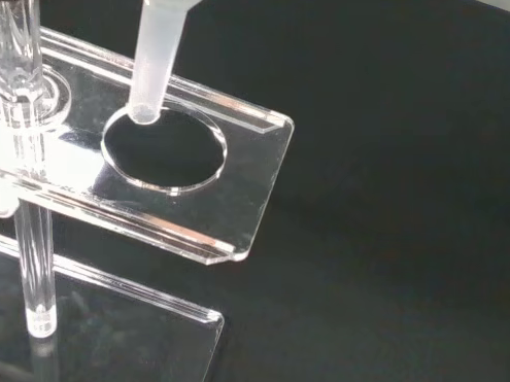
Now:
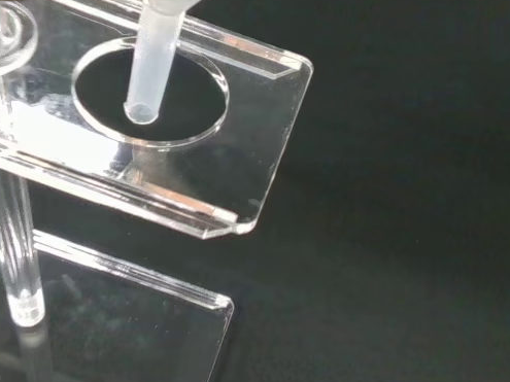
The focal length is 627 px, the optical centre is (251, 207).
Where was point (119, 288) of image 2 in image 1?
[122, 304]
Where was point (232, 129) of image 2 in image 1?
[229, 176]
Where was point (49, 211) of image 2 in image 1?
[59, 234]
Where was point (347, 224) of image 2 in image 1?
[326, 246]
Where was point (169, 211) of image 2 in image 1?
[179, 242]
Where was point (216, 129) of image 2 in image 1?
[217, 176]
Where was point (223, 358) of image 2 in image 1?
[214, 366]
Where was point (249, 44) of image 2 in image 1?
[241, 105]
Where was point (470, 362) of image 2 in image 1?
[433, 370]
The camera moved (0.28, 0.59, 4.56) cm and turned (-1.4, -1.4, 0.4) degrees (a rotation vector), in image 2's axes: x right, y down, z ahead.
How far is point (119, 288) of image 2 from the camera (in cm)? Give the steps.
Match in image 1: (122, 304)
Lens distortion: small
Without the rotation = (122, 304) rotated by (1.4, 1.4, -0.4) degrees = (139, 289)
Shift in x = 139 − 119 = 20 px
Pixels from centre = 139 − 251 = -112 px
Depth = (focal length × move right − pixels from centre × move ahead) / shift = (627 × 0.28 − (-112) × 4.56) / 20 = (175.56 − (-510.72)) / 20 = 686.28 / 20 = 34.3 cm
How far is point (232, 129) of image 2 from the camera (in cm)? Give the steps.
Match in image 1: (229, 176)
Lens distortion: small
Without the rotation = (229, 176) rotated by (1.4, 1.4, -0.4) degrees = (244, 161)
Shift in y = 161 − 129 = 32 px
Pixels from centre = 161 − 207 = -46 px
Depth = (focal length × move down − pixels from centre × move ahead) / shift = (627 × 0.59 − (-46) × 4.56) / 32 = (369.93 − (-209.76)) / 32 = 579.69 / 32 = 18.1 cm
